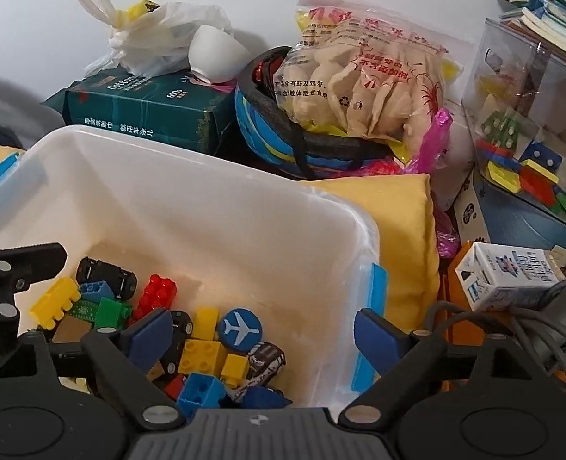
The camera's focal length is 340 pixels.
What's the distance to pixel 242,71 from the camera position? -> Around 0.434 metres.
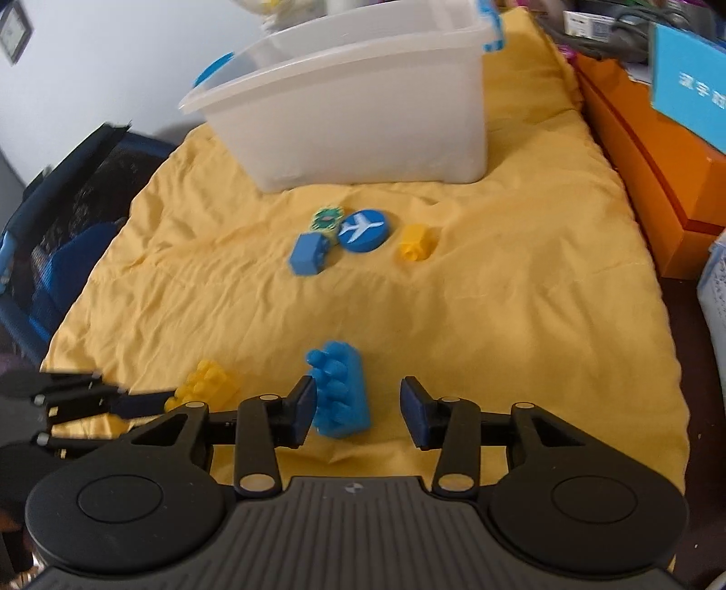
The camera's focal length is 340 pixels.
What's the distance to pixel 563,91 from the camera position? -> Around 0.261 metres.
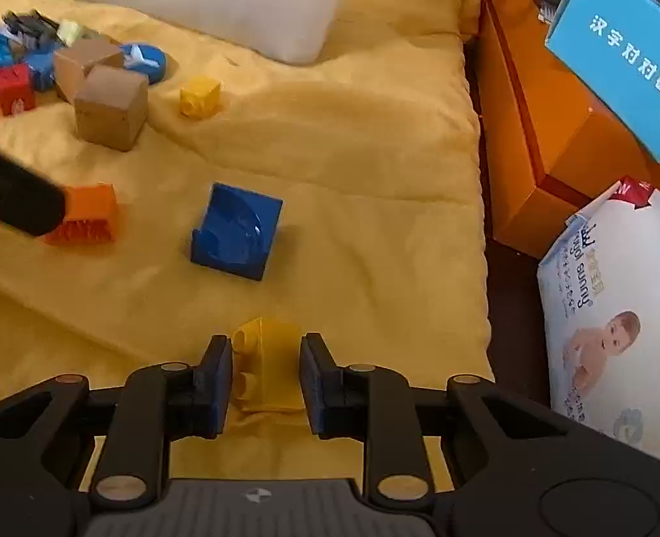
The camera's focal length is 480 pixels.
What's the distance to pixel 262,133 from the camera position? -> Around 0.237 metres.
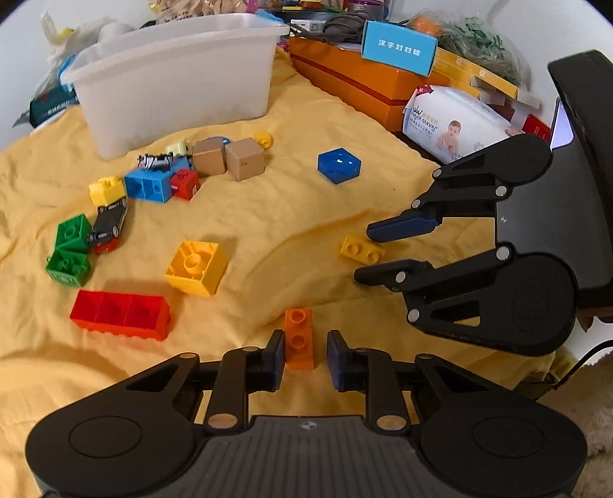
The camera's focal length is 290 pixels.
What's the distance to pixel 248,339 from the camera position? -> Around 0.166 metres.
